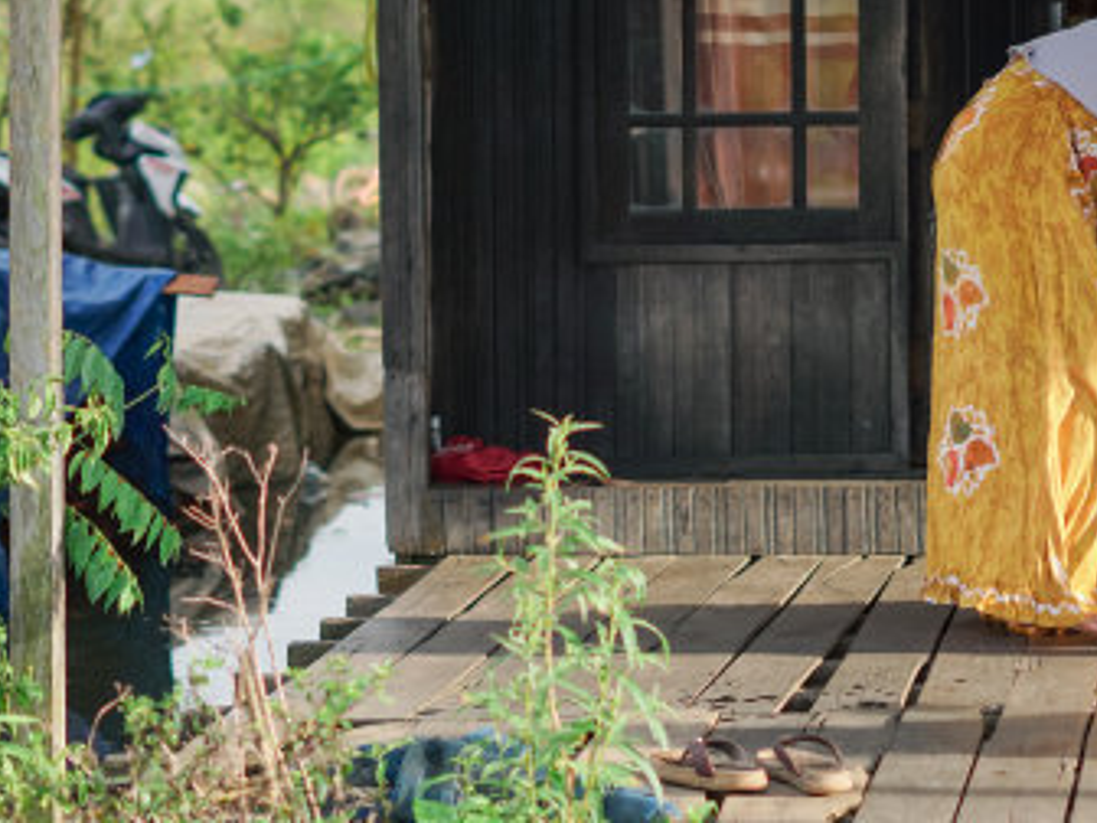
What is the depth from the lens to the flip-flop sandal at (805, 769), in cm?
400.8
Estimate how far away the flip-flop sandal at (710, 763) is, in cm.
401.2
